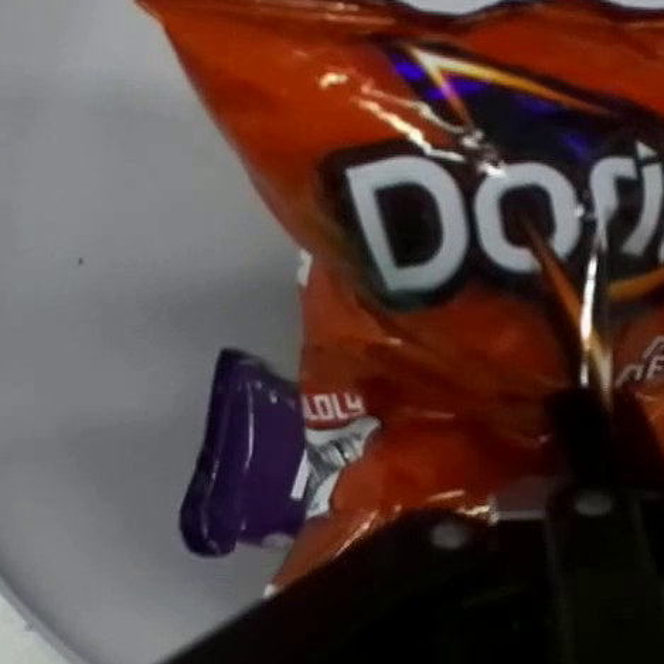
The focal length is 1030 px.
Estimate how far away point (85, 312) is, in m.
0.257
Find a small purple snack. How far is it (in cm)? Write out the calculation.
Pixel: (242, 503)
Opposite edges: (234, 548), (275, 375)
Span in the image = √((275 − 234)² + (548 − 375)²) = 178 px
Real span ≈ 4.2 cm
Distance from the camera = focal length × real span ÷ span in the image = 1030 × 4.2 ÷ 178 = 24.3 cm
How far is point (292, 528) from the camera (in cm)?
23.7
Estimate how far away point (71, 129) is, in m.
0.245
